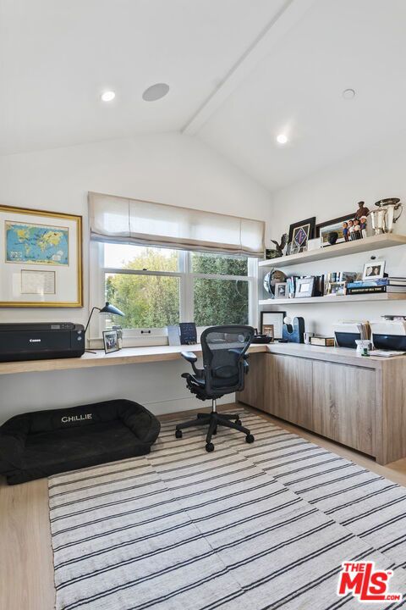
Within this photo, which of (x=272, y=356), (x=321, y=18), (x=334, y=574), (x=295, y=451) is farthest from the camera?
(x=272, y=356)

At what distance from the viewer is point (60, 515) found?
6.12 ft

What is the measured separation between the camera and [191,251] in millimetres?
3686

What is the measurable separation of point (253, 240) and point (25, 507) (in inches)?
130

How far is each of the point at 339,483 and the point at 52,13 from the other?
2.96 m

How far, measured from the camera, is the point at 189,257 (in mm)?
3742

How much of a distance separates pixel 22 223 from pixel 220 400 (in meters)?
2.72

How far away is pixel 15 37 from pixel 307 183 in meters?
2.95

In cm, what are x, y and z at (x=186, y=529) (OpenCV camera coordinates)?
(-9, 116, 174)

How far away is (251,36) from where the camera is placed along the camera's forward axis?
2283 mm

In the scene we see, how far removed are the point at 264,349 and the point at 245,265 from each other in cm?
118

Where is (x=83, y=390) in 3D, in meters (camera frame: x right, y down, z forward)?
(-1.13, 0.80, 3.17)

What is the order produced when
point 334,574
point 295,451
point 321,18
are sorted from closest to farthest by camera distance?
point 334,574
point 321,18
point 295,451

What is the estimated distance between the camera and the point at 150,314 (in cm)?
352

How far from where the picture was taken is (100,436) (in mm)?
2752

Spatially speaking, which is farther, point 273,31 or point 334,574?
point 273,31

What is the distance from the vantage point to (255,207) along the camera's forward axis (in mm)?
4113

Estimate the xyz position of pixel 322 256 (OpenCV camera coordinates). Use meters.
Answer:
(1.20, -0.49, 3.38)

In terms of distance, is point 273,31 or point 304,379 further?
point 304,379

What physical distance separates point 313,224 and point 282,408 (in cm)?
194

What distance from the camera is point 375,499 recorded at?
199cm

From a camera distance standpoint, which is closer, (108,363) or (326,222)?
(108,363)

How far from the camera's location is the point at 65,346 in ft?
8.33
